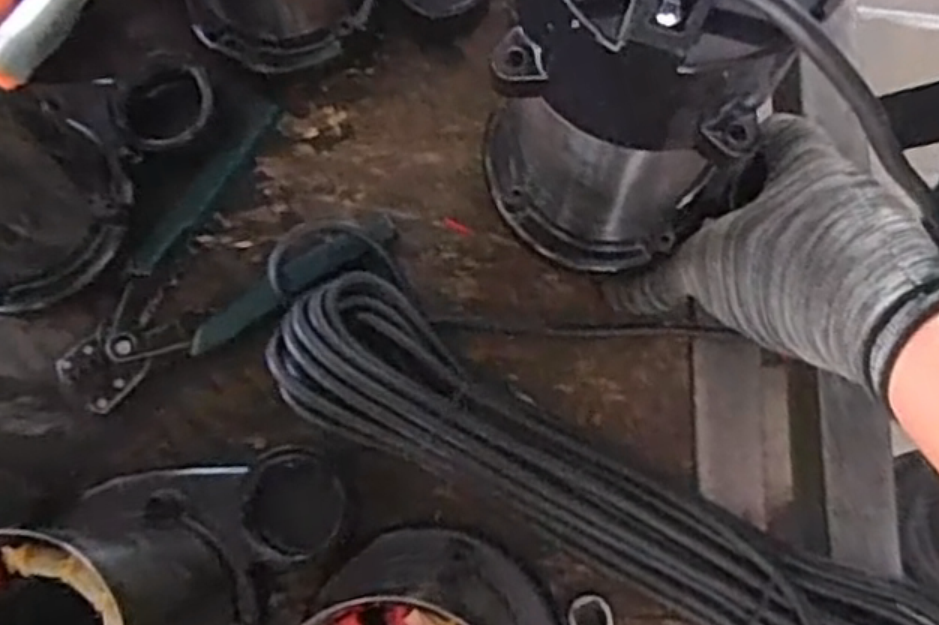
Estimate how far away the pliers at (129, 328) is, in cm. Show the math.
Edges: (282, 117), (63, 392)
Physical size across the line of sight ≈ 18.8 cm
Size in pixels = sqrt((282 - 63)^2 + (392 - 117)^2) = 352 px
Focal length ≈ 940 px
Distance = focal length * physical size / size in pixels = 940 * 18.8 / 352 = 50.2 cm
